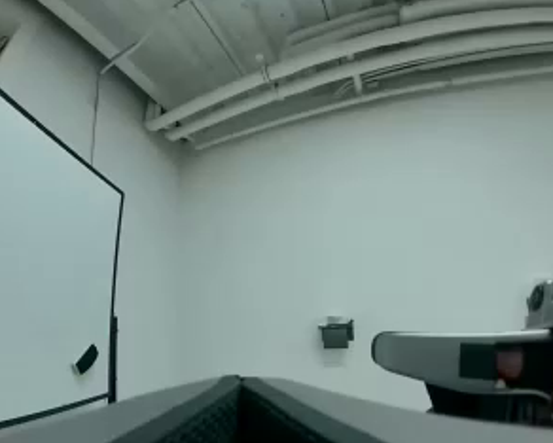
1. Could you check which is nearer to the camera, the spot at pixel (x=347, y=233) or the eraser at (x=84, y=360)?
the eraser at (x=84, y=360)
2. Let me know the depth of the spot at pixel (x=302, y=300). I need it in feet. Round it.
6 feet
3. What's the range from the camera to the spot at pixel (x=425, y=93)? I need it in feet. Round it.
6 feet
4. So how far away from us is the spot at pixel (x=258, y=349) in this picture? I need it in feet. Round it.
5 feet
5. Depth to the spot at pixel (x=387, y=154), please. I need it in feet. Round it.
6 feet
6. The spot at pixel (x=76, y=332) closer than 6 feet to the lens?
yes
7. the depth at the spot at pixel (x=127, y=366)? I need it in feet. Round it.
5 feet
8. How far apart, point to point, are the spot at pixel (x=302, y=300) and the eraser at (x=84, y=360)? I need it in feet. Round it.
4 feet
